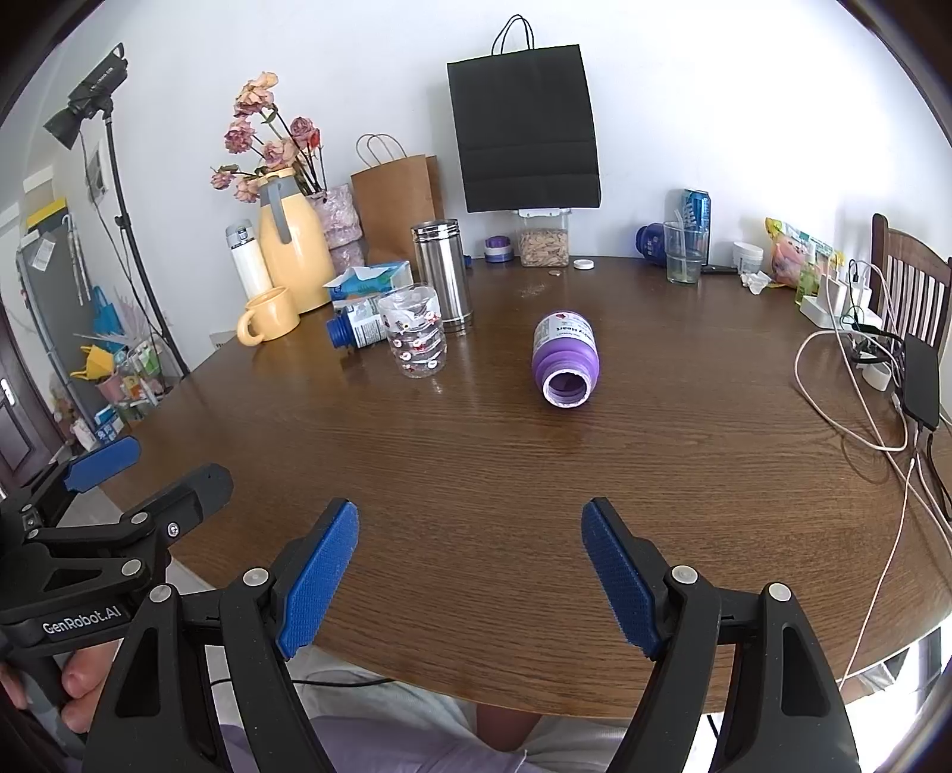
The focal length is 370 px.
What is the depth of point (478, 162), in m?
0.564
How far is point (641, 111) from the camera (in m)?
0.494
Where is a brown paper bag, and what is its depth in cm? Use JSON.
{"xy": [398, 194], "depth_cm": 69.1}
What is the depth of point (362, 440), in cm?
34.2
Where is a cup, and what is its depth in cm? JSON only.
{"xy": [272, 312], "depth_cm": 58.3}
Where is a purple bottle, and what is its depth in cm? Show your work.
Location: (563, 347)
Edges: (532, 359), (598, 359)
Apparent size = 598 - 532 = 66 px
True size ≈ 5.9 cm
Depth = focal length × true size / apparent size = 370 × 5.9 / 66 = 33.1 cm
